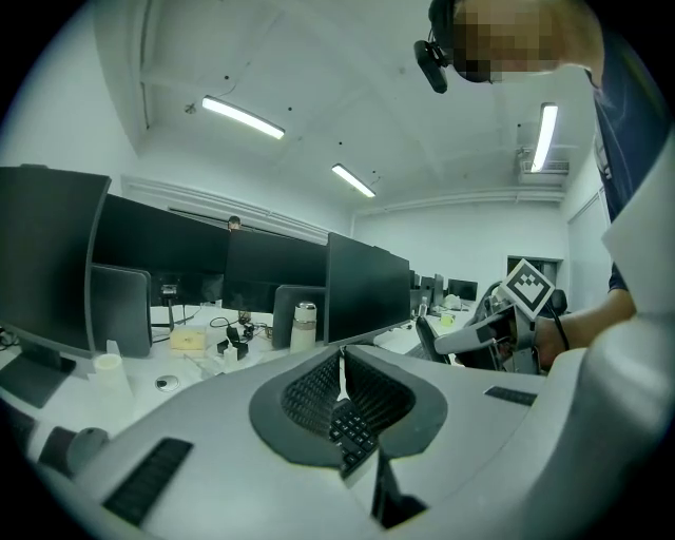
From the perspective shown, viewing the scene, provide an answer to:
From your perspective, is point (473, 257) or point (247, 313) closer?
point (247, 313)

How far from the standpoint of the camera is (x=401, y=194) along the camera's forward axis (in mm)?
3804

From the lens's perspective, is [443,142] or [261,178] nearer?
[443,142]

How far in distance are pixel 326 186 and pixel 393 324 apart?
13.385 feet

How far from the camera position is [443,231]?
3.117 metres

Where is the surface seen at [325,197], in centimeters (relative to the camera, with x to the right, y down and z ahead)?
(-34.7, -190.0, 398.7)

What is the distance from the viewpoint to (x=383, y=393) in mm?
64

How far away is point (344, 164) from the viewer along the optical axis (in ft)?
10.160

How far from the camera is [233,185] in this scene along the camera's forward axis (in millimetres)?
2444

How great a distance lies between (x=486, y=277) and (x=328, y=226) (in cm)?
380.3

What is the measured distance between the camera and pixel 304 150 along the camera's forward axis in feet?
8.910

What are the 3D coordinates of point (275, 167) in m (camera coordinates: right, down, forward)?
(-1.364, -2.233, 2.990)

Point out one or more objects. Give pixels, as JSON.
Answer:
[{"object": "keyboard", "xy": [352, 427]}]

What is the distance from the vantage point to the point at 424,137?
2083 mm

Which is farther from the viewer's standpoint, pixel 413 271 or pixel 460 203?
pixel 460 203

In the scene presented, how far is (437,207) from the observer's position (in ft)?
10.674

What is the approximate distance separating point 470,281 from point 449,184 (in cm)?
221.3

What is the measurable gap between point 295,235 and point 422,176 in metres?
3.280
